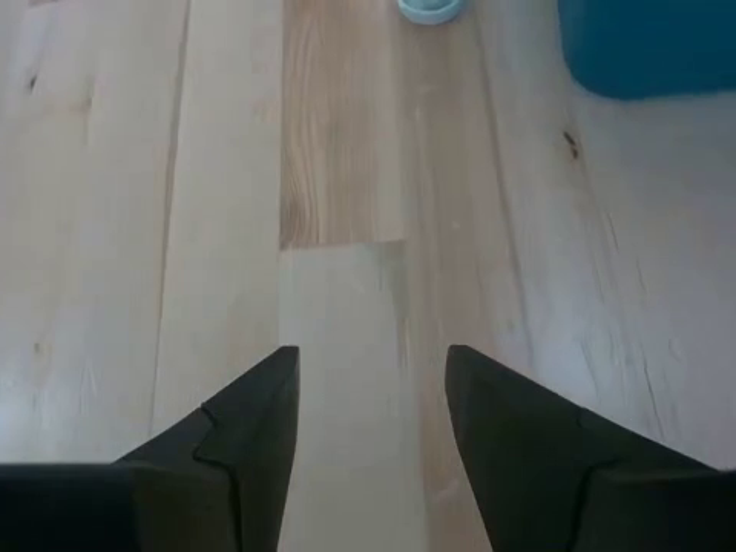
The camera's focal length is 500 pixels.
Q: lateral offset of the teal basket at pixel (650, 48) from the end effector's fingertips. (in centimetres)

8.5 cm right.

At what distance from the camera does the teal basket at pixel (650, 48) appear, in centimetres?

14.7 cm.

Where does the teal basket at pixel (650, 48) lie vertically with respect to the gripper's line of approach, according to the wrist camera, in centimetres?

Around 6.8 cm up, I think.

